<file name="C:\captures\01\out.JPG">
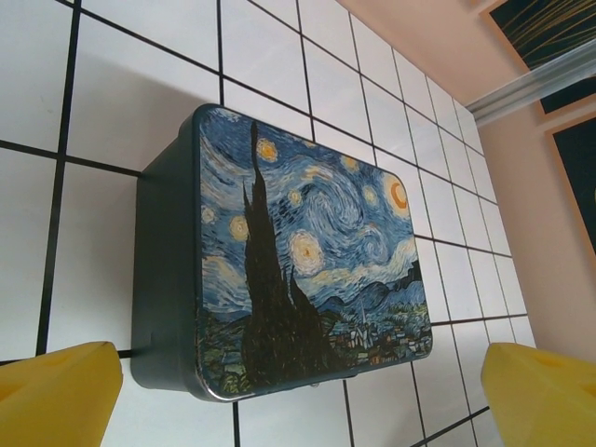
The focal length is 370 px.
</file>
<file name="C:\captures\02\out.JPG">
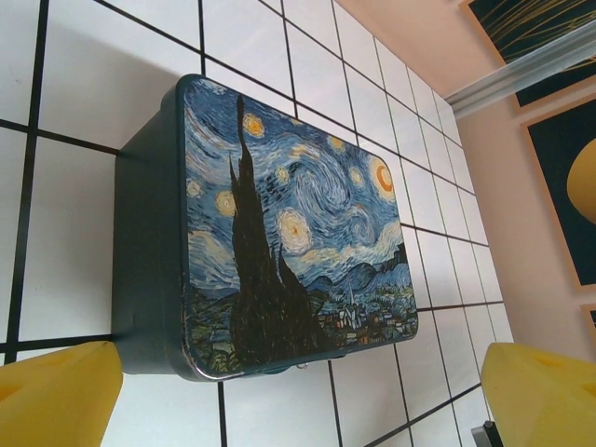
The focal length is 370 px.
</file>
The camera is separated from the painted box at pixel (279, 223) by 0.174 m.
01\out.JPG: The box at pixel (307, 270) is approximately 0.128 m in width.
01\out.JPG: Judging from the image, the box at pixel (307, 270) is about 0.181 m long.
